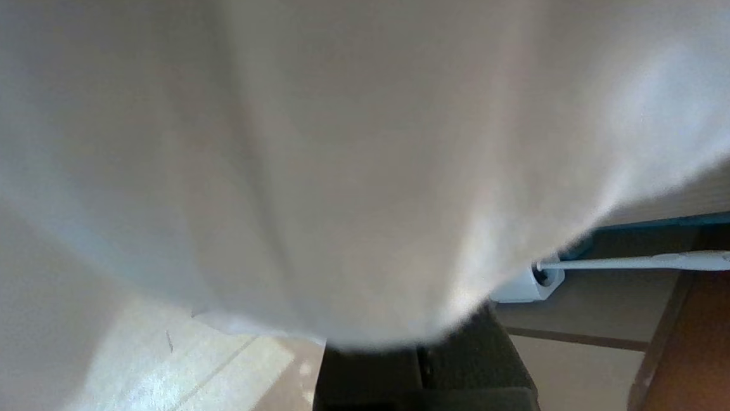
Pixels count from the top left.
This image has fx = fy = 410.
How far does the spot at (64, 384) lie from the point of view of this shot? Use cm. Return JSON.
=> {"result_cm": 45.4}
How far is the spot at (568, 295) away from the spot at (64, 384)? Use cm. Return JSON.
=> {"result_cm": 80.0}
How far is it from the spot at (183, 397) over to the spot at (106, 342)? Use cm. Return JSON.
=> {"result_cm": 12.0}
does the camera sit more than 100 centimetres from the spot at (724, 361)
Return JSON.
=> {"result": false}
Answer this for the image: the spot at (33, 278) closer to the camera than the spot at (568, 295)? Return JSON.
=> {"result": true}
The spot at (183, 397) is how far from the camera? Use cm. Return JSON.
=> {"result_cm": 52.7}
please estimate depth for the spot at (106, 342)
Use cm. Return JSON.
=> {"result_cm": 48.1}
